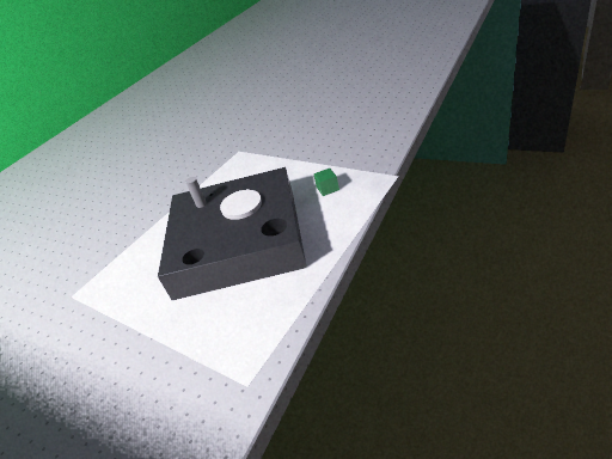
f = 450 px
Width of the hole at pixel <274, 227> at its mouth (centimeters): 3.2
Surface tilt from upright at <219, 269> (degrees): 0
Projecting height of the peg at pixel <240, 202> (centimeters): 0.7
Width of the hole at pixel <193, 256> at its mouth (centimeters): 2.7
